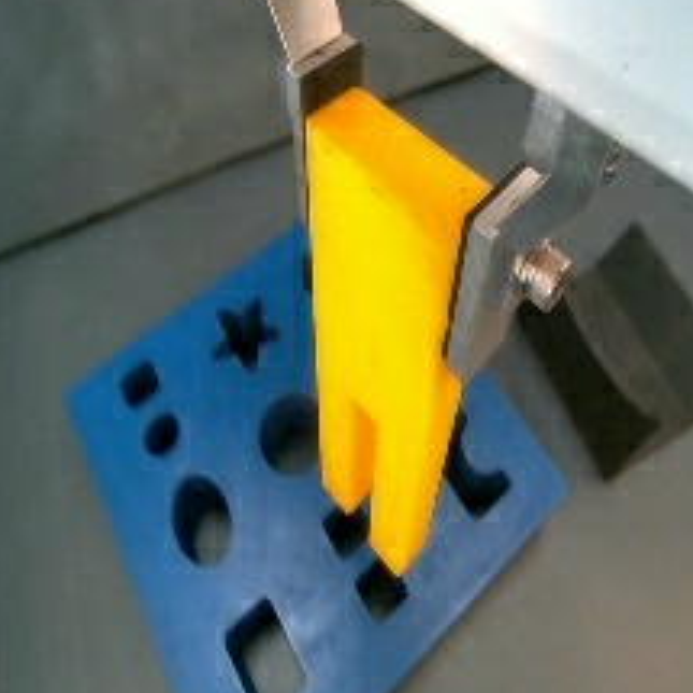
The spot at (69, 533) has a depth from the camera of 13.6 inches.
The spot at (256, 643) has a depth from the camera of 12.4 inches.
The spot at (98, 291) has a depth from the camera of 16.7 inches.
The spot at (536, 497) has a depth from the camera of 11.6 inches.
